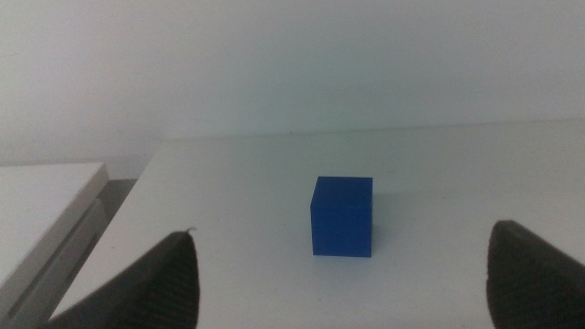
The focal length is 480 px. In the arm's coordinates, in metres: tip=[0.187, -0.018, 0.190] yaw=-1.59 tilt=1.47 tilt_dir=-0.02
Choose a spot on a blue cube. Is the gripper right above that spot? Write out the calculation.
Blue cube: at (343, 216)
Where the gripper would land: below the picture
Error right in the picture ≈ 0.011 m
Error up in the picture ≈ 0.232 m
Picture right, in the arm's axes = (cos(yaw), sin(yaw)) = (cos(-1.59), sin(-1.59)) = (-0.019, -1.000)
Picture up, in the arm's axes = (-sin(yaw), cos(yaw)) = (1.000, -0.019)
Move = error right * picture right + error up * picture up = 0.011 * (-0.019, -1.000) + 0.232 * (1.000, -0.019) = (0.232, -0.015) m
New position = tip + move = (0.187, -0.018) + (0.232, -0.015) = (0.419, -0.033) m
Length of the move = sqrt(0.232^2 + (-0.015)^2) = 0.232 m
Lined up (within 0.02 m)? 0.232 >= 0.02, so no
